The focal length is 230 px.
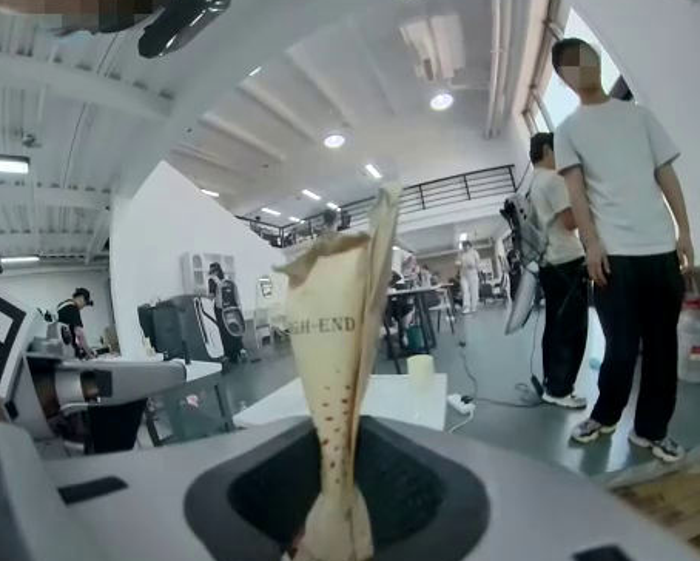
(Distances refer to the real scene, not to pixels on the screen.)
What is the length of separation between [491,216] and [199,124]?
8465 mm

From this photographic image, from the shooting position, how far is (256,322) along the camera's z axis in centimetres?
440.9

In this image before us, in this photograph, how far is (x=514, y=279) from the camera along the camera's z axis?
4954 mm

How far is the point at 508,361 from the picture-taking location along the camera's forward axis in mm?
1883

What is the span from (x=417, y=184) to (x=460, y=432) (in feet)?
22.644

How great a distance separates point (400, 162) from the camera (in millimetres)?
6892

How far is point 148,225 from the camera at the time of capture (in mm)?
3042

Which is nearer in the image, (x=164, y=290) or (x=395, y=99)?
(x=164, y=290)

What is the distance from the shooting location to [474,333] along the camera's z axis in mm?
3105

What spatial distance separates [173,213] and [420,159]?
658.6cm

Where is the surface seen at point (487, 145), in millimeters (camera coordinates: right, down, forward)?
(3983, -3978, 5791)

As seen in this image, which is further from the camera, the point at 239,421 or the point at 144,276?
the point at 144,276

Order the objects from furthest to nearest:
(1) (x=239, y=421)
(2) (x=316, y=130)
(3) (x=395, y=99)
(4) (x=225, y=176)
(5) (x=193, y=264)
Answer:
(4) (x=225, y=176) > (2) (x=316, y=130) > (3) (x=395, y=99) > (5) (x=193, y=264) > (1) (x=239, y=421)

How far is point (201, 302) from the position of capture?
2.542 meters

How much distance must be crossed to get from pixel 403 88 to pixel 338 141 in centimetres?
226.0

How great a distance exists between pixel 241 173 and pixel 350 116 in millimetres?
4363

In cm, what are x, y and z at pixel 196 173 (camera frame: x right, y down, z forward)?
(-542.2, -393.0, 710.6)

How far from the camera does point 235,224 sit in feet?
15.131

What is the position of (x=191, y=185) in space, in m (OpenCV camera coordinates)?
(-3.054, -1.906, 3.894)

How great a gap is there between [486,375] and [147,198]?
17.046 feet

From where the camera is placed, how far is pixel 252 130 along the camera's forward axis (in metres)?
6.197

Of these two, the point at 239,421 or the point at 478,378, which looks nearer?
the point at 239,421

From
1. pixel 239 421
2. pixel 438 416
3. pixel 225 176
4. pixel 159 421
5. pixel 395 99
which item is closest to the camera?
pixel 438 416
